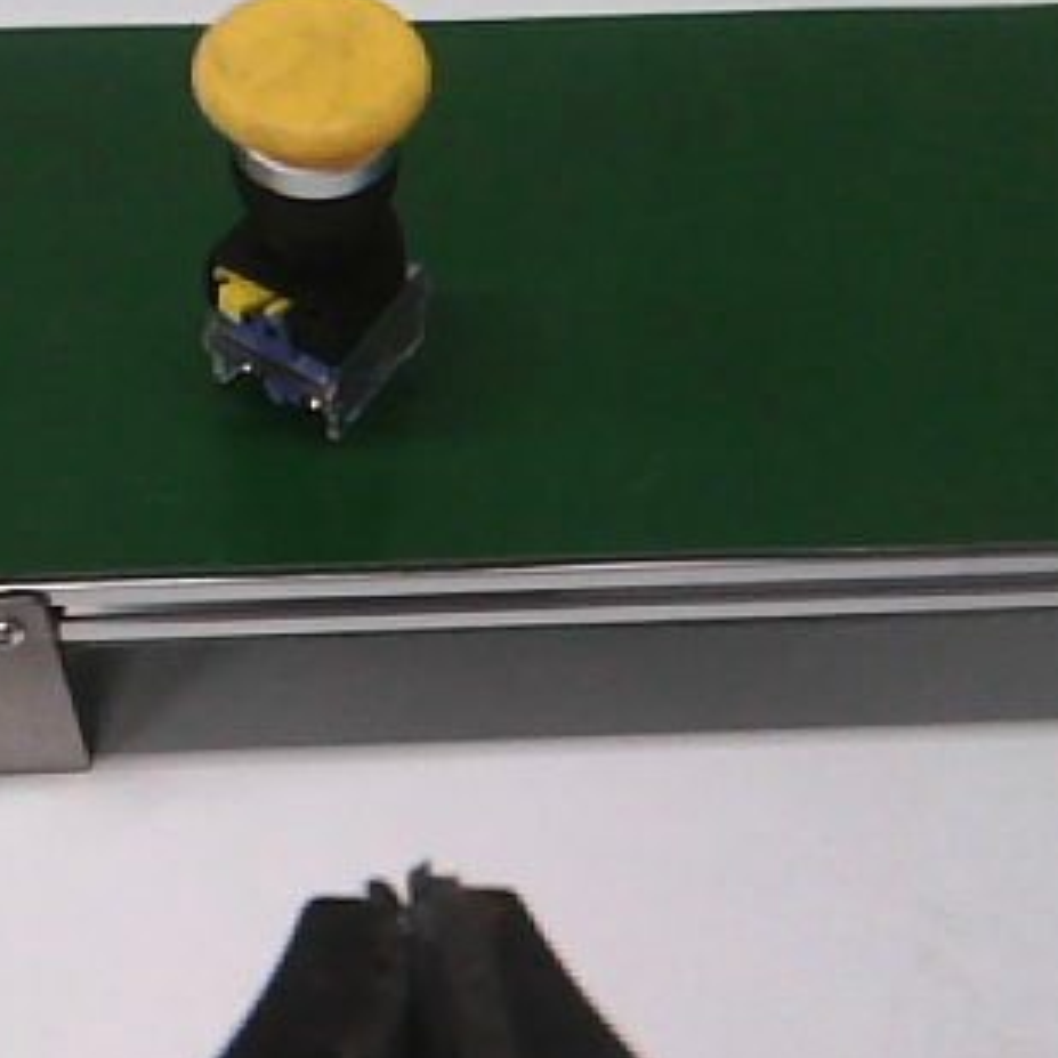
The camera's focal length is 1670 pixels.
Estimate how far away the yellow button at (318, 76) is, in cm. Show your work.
Physical size ≈ 3.7 cm
Opposite edges: (204, 38), (418, 109)
Size in the image = √((418 - 204)² + (109 - 38)²) = 225 px
Distance = focal length · physical size / size in the image = 1670 · 3.7 / 225 = 27.5 cm
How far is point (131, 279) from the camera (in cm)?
34.4
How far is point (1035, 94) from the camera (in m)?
0.38
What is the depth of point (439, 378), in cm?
33.2
